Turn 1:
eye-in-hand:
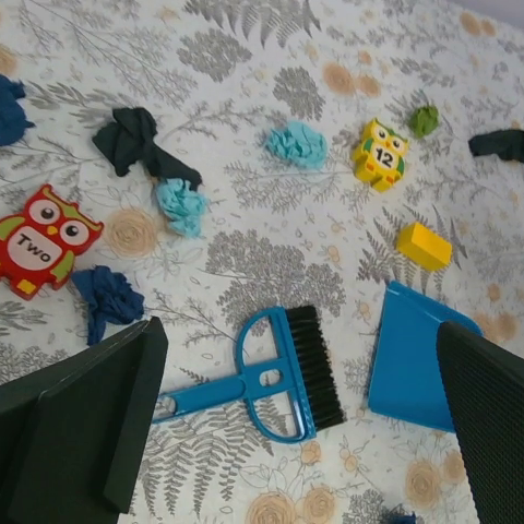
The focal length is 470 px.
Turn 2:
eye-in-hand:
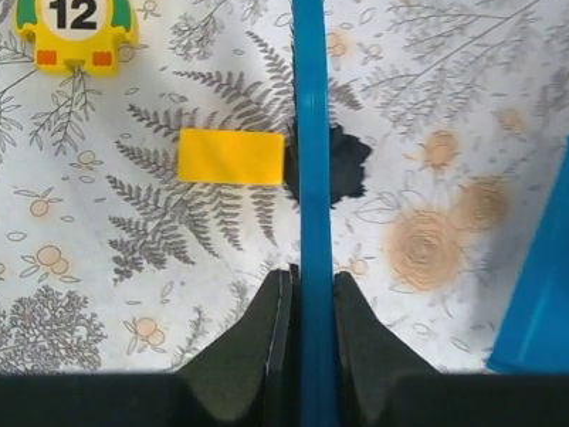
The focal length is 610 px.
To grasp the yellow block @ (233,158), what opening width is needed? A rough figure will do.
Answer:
1 inch
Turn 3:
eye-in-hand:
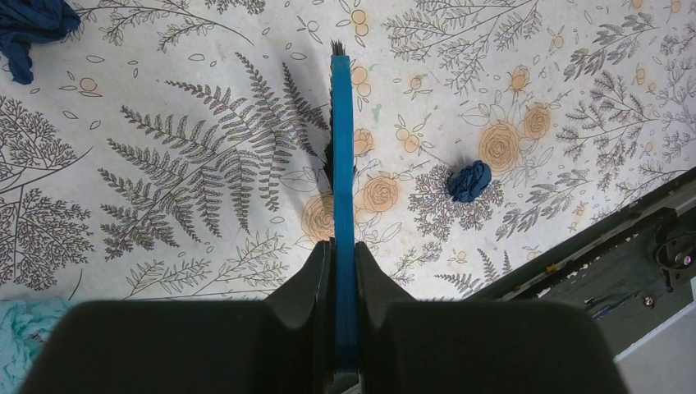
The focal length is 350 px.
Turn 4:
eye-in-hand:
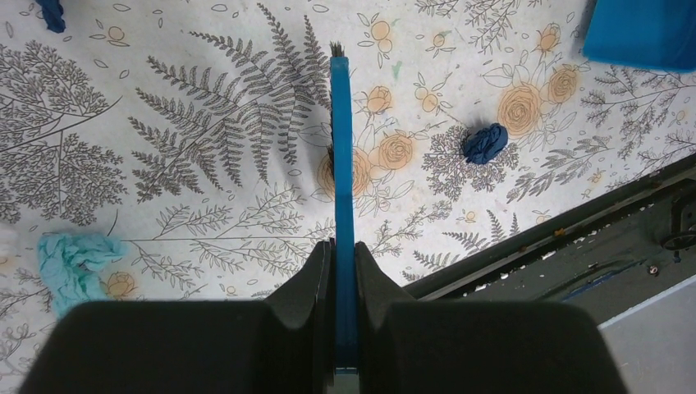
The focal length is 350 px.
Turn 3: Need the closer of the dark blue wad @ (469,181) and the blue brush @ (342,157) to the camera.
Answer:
The blue brush
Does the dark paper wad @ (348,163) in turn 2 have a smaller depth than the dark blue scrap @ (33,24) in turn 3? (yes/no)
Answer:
No
